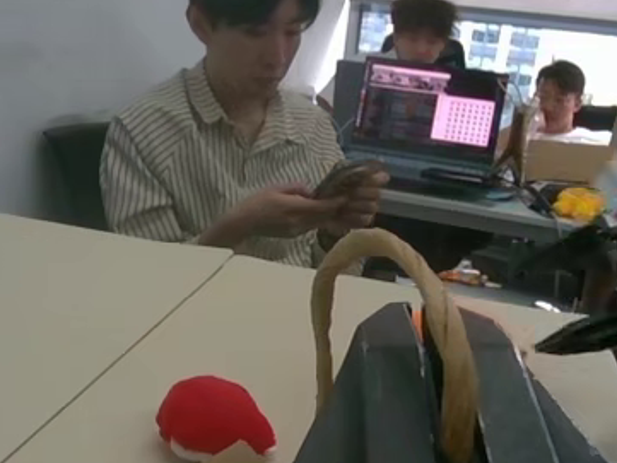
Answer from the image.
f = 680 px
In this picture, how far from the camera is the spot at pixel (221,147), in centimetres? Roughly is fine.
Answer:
99 centimetres
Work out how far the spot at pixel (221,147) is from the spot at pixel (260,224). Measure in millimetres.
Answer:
143 millimetres
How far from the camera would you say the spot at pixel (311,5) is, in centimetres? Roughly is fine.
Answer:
96 centimetres
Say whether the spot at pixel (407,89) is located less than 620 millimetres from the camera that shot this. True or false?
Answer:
false
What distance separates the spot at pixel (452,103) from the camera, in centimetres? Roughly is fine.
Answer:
128 centimetres
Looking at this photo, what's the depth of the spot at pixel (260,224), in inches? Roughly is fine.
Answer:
37 inches
